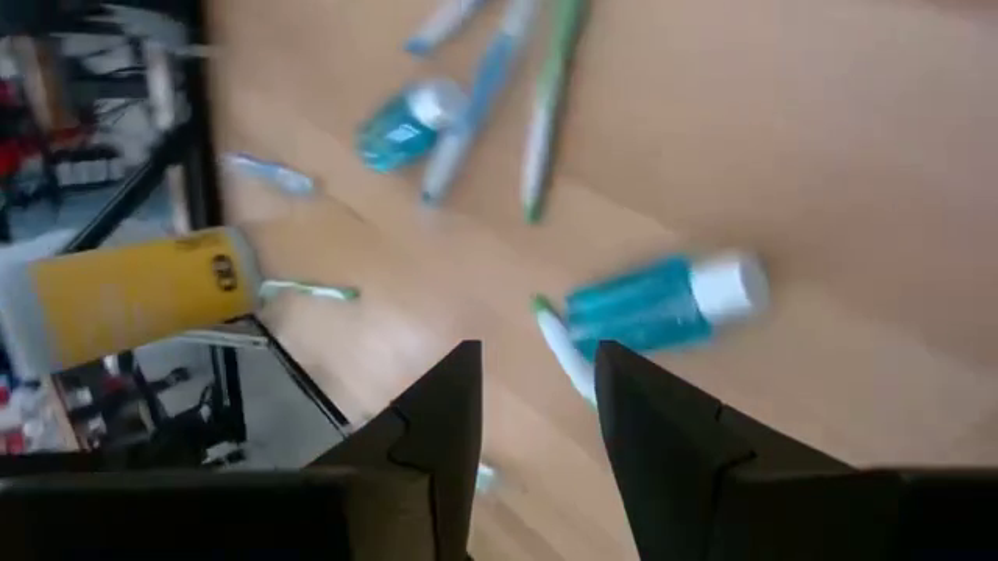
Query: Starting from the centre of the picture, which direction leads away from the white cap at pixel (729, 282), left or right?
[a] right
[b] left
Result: b
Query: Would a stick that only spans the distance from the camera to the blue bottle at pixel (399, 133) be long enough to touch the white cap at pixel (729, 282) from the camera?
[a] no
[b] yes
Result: b
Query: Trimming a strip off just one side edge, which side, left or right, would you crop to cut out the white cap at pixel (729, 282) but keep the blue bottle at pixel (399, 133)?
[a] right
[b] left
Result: a
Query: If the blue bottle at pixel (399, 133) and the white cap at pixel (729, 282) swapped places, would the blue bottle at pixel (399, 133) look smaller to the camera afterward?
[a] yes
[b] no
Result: b
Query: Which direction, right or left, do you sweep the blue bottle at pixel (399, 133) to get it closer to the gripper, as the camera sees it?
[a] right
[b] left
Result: a
